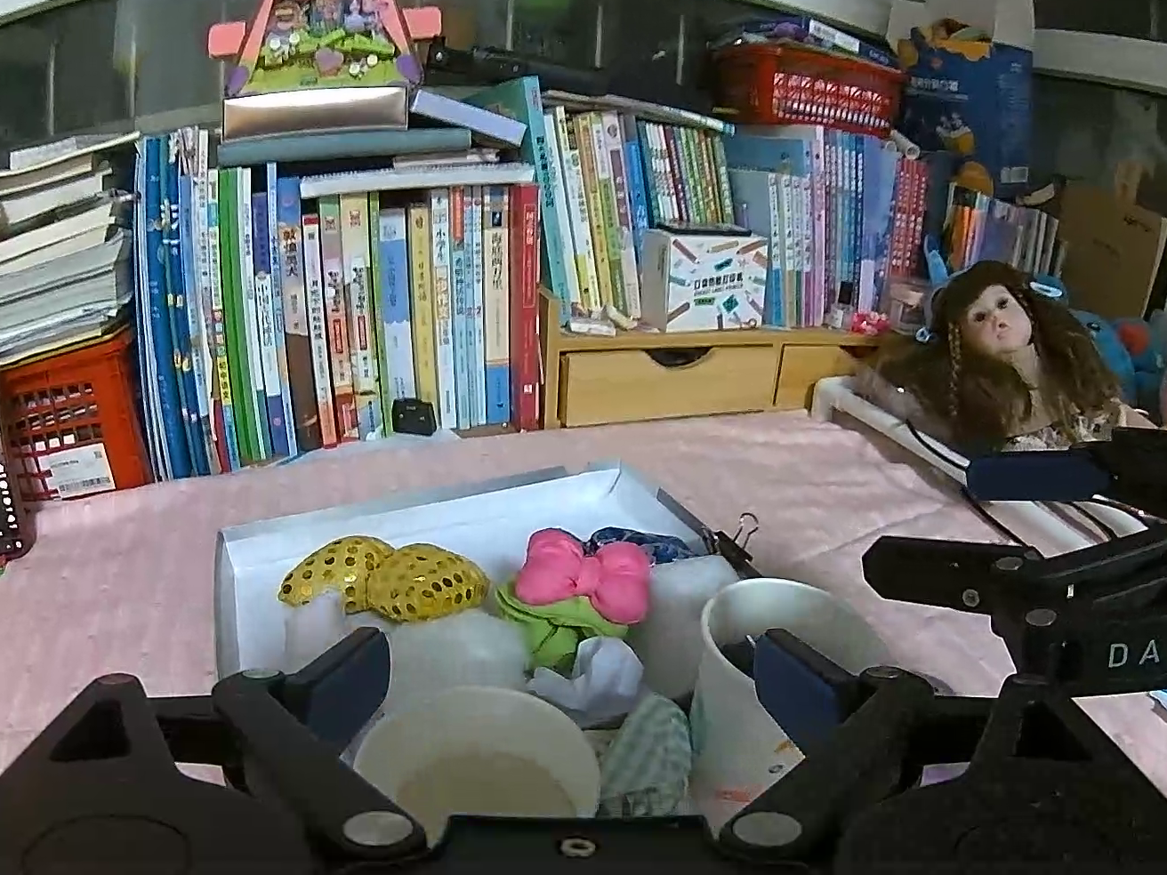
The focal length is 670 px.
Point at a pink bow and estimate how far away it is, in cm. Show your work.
Location: (559, 572)
Opposite edges: (525, 562), (647, 588)
Apparent size = √((647 − 525)² + (588 − 562)²) = 125 px
True size ≈ 5.9 cm
Distance from the camera = focal length × true size / apparent size = 670 × 5.9 / 125 = 31.6 cm
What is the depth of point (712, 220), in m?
0.656
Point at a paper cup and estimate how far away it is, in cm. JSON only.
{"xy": [741, 748], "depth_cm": 23.9}
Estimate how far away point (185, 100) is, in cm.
59.0
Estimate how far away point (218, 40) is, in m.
0.447
